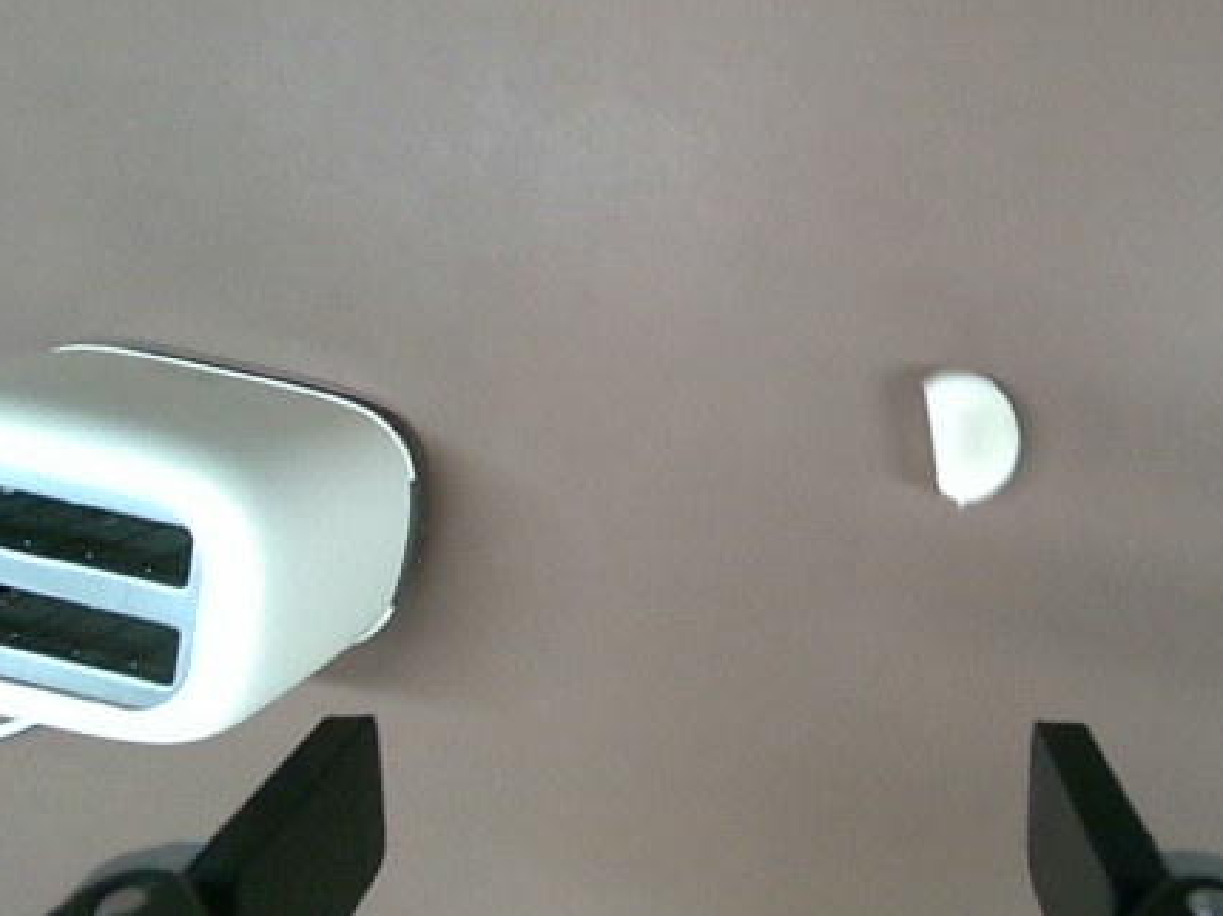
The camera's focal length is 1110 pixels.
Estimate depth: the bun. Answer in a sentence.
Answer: Looking through the camera, the bun is about 54.6 centimeters away.
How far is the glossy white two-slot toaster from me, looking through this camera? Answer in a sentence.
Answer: The estimated depth of the glossy white two-slot toaster from the camera is 45.1 centimeters.
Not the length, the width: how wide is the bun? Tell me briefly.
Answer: The width across the bun works out to 4.3 centimeters.
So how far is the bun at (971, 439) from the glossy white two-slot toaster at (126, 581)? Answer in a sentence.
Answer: The bun and the glossy white two-slot toaster are 38.0 centimeters apart.
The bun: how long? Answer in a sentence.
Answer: Measured along its longest side, the bun is about 6.4 centimeters.
